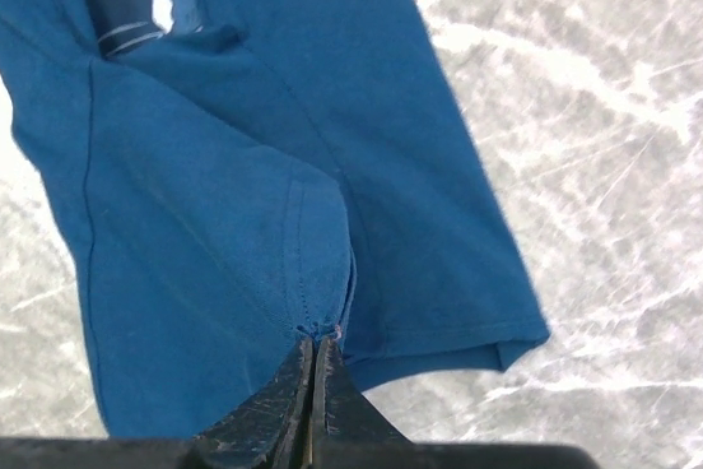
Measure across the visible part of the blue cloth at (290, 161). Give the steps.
Physical span ≈ 23.9 cm
Opposite edges: (61, 234), (457, 109)
Apparent span = √((457 − 61)² + (234 − 109)²) = 415 px
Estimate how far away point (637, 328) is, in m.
0.315
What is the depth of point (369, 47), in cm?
28.1
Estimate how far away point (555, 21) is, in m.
0.290
